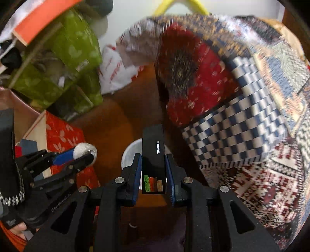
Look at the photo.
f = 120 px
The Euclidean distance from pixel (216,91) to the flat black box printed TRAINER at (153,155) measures 0.142 m.
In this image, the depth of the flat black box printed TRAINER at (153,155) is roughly 0.121 m.
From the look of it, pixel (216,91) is 0.166 m from the camera.
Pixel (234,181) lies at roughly 0.161 m from the camera.
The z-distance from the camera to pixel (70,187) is 0.090 m.
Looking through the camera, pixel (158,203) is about 0.512 m away.
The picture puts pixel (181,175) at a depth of 0.085 m.
